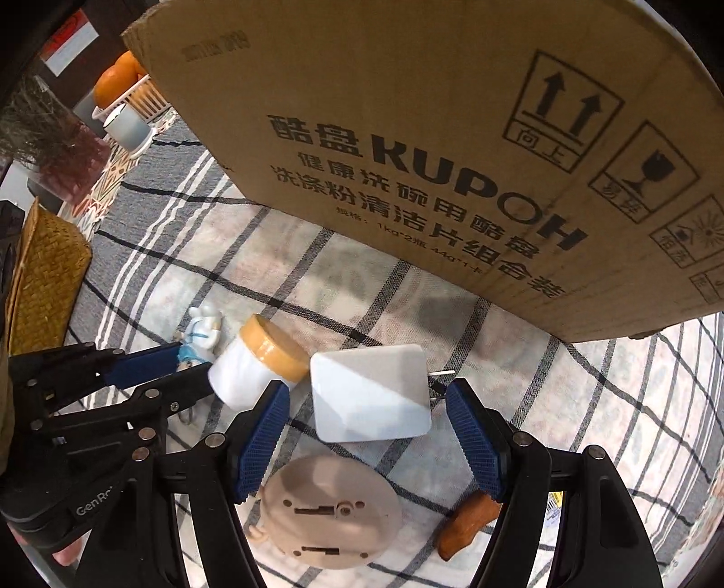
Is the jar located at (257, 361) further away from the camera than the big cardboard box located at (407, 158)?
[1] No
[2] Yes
2
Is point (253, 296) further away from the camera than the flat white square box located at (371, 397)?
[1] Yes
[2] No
1
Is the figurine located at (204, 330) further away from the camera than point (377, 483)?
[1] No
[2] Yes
2
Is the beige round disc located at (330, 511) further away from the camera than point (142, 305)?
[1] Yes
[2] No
2
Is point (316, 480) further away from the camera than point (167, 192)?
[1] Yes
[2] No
2
